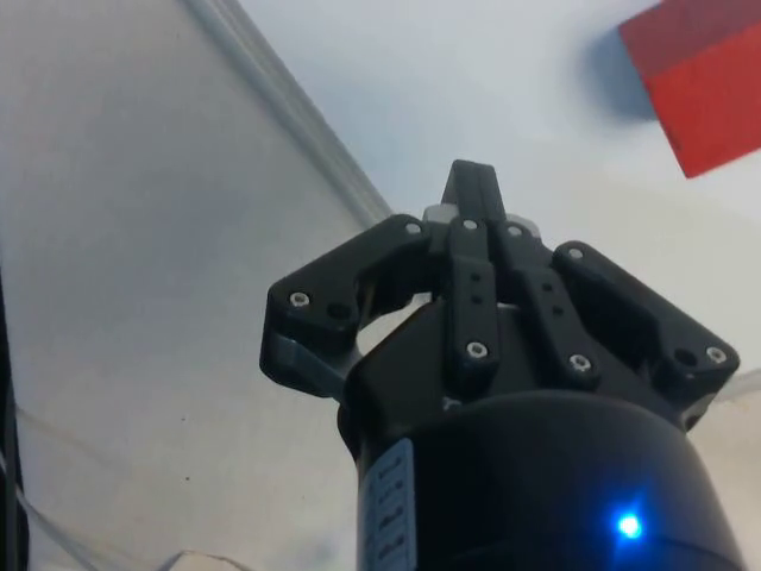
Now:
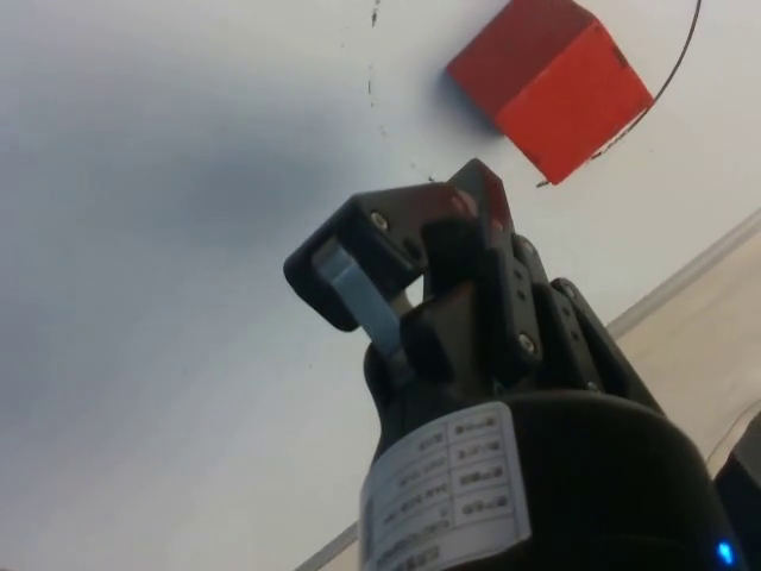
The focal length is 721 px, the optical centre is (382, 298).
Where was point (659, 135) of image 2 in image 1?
out of view
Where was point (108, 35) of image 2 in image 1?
out of view
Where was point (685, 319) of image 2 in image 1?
out of view
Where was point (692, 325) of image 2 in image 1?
out of view
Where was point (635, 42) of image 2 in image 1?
out of view
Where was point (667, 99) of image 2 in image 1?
out of view
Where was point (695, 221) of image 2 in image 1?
out of view
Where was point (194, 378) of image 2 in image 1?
out of view
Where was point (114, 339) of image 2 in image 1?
out of view
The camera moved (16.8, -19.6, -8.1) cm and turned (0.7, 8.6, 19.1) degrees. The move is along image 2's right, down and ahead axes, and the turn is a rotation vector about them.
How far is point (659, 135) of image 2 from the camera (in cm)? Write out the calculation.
In image 1: out of view, so can't triangulate
Depth: about 36.9 cm
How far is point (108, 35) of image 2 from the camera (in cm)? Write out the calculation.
In image 1: out of view, so can't triangulate
Depth: about 26.1 cm
